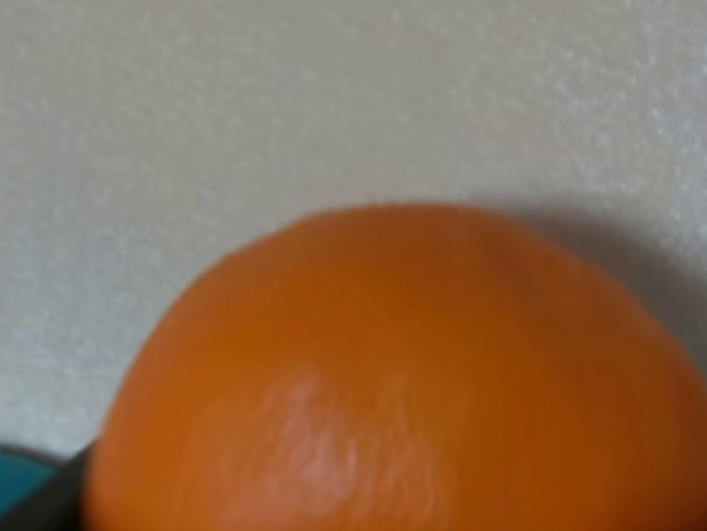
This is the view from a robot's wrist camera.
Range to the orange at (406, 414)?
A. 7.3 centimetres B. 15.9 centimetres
A
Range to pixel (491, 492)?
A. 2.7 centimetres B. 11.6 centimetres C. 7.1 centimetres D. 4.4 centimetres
C
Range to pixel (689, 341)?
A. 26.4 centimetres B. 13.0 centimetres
B
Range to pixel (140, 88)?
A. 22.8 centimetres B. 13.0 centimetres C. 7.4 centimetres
B
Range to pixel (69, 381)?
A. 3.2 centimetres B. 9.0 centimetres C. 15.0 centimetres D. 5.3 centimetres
C
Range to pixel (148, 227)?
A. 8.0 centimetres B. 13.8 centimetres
B
